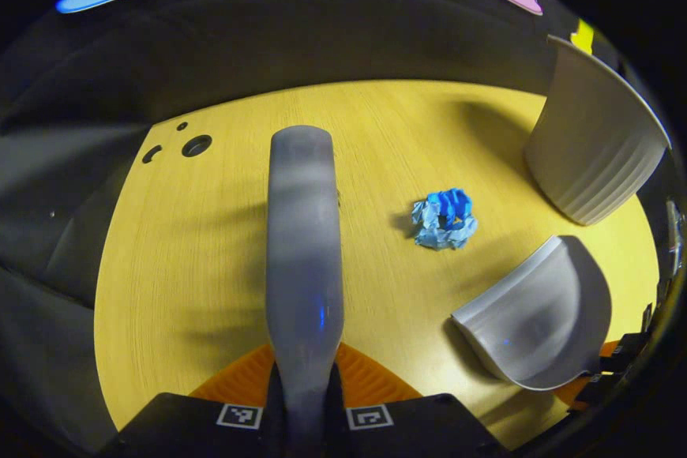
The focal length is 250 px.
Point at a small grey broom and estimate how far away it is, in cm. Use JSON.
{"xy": [302, 240], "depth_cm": 11.1}
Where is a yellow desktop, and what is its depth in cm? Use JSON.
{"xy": [182, 272], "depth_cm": 24.5}
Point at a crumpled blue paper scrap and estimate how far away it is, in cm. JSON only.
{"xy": [444, 219], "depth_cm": 22.3}
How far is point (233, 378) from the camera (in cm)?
9.3
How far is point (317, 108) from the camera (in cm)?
35.7
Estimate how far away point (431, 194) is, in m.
0.24
